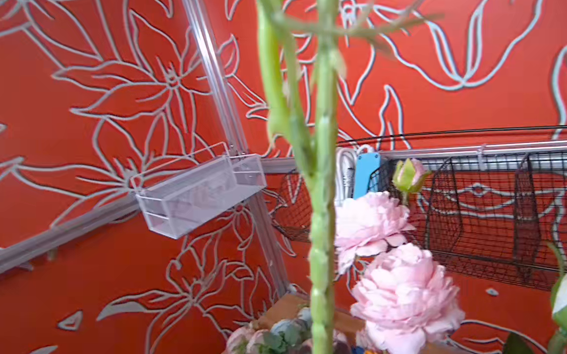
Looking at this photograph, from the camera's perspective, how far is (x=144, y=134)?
2.677 feet

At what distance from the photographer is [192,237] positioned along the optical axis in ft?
2.922

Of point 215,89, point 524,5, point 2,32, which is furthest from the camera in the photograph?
point 215,89

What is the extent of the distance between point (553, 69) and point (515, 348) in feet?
1.211

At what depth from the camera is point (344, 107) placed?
65.3cm

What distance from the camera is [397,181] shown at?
297mm

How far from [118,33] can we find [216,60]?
22.2cm

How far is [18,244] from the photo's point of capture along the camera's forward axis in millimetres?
667

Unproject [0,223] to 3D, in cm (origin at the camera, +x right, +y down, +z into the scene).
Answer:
(-49.9, 7.7, 66.3)

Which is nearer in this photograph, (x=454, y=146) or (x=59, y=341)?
(x=454, y=146)

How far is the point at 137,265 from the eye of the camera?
0.807 m

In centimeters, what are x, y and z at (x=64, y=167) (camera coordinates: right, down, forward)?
(-43.0, -1.9, 72.1)

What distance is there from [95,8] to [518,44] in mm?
807

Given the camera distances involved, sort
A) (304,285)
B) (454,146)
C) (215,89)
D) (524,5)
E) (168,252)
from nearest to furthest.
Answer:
(524,5)
(454,146)
(168,252)
(215,89)
(304,285)

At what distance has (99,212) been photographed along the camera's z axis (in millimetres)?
743

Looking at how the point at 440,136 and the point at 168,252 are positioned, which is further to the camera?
the point at 168,252

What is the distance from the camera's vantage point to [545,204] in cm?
44.9

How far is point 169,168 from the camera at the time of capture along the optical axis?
85.3 centimetres

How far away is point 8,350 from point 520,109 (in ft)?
3.091

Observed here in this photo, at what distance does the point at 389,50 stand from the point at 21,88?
0.678m

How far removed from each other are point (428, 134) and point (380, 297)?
15.68 inches

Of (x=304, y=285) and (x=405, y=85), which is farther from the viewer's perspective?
(x=304, y=285)

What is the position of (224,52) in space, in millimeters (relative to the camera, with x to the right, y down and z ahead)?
(-146, -301, 875)
